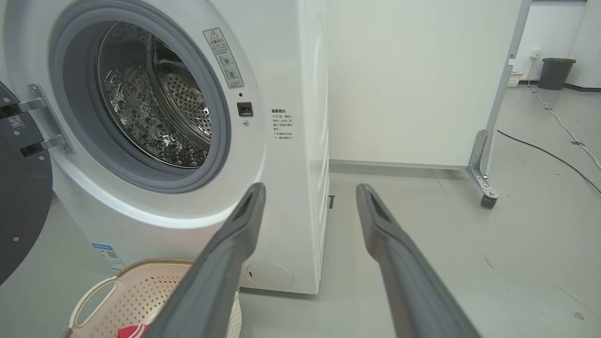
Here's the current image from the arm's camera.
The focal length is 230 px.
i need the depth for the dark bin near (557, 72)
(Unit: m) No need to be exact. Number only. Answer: 2.29
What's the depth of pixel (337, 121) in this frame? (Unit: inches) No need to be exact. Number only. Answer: 36
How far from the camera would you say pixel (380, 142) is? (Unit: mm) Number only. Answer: 923
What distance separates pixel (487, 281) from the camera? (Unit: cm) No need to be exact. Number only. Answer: 53
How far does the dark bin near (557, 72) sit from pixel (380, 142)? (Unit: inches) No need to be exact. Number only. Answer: 112
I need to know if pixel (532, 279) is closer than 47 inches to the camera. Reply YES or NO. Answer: YES
